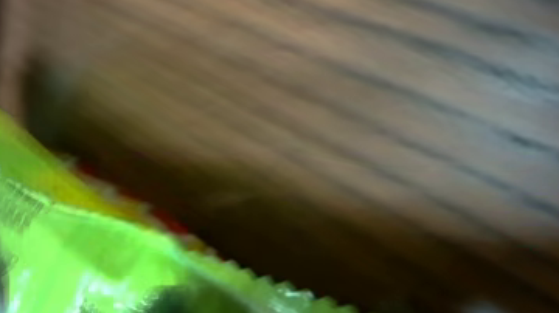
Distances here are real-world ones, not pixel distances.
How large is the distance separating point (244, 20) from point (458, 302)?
66mm

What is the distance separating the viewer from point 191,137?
0.378ft

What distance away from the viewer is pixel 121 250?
0.099 m

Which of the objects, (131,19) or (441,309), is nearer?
(441,309)

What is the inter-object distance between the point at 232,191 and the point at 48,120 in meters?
0.068

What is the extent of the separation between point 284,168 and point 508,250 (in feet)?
0.142

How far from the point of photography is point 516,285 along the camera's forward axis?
0.082 meters

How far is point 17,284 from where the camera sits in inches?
4.67

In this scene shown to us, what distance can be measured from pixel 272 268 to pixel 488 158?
2.03 inches

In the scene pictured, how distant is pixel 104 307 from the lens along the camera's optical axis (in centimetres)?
10.0

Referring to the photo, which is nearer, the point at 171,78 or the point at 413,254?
the point at 413,254

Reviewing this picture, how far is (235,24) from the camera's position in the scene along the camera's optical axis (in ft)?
0.333

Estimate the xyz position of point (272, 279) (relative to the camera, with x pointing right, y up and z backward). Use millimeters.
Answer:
(-1, -27, -110)

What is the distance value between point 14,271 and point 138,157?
3.9 centimetres

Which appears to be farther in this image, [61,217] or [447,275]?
[61,217]

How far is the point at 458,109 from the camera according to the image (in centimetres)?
8.1

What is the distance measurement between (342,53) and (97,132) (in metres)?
0.076

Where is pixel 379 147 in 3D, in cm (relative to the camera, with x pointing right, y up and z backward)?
(1.8, 0.2, -9.0)

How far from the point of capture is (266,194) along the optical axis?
0.107m

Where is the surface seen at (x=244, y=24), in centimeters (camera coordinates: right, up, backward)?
(-0.7, 2.7, -10.0)

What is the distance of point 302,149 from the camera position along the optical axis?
99 mm
